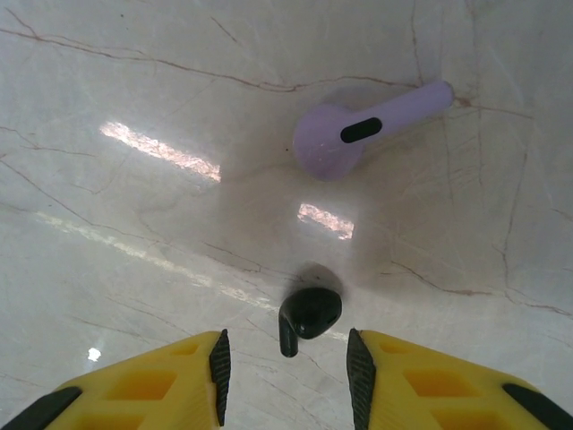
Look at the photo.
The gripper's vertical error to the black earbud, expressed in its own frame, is 1.2 centimeters up.
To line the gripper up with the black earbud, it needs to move 0.6 centimeters right.
